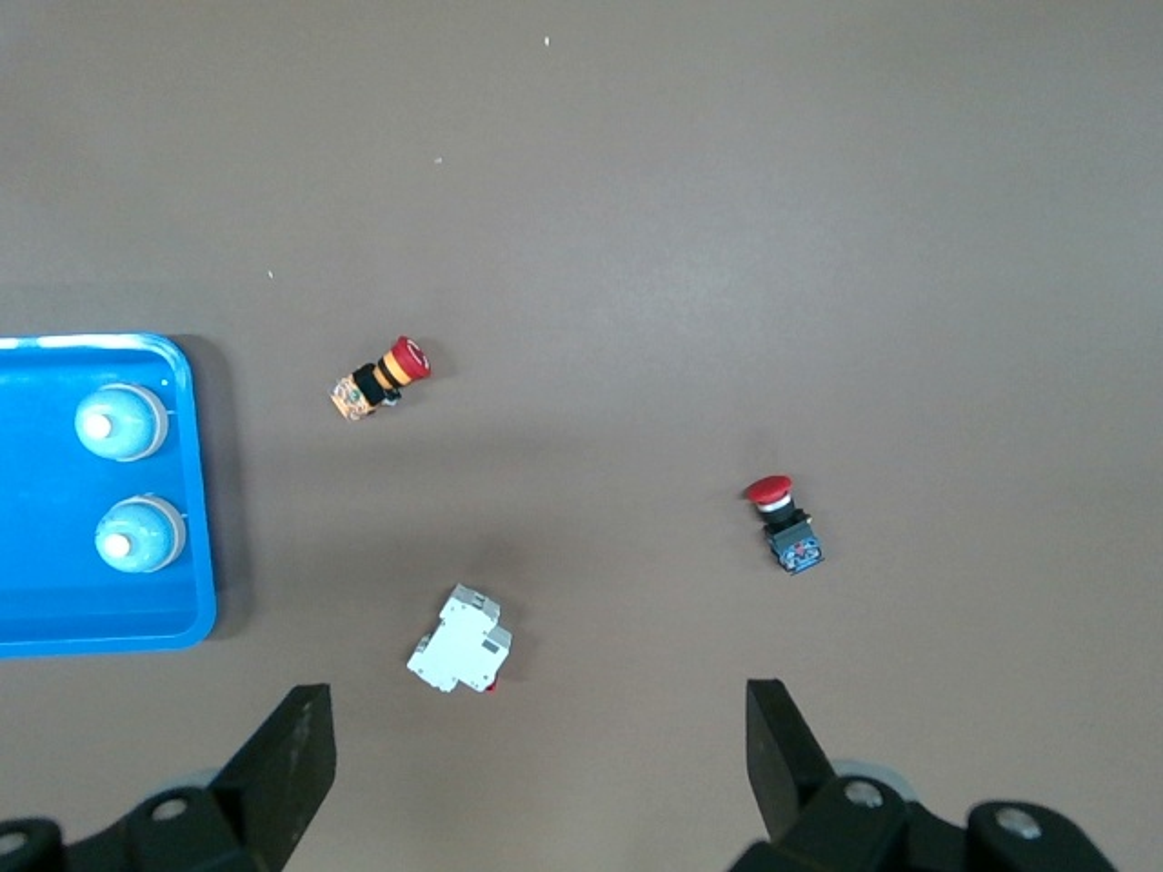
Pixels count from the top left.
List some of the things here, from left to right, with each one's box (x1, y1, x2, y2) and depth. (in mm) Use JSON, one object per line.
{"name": "blue plastic tray", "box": [0, 334, 216, 658], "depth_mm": 606}
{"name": "light blue bottle", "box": [75, 383, 169, 461], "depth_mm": 548}
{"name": "light blue bottle", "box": [94, 496, 185, 572], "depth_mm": 560}
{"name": "small toy figure", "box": [331, 336, 431, 421], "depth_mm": 560}
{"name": "small toy figure", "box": [407, 585, 511, 692], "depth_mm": 581}
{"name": "small toy figure", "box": [745, 476, 823, 574], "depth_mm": 579}

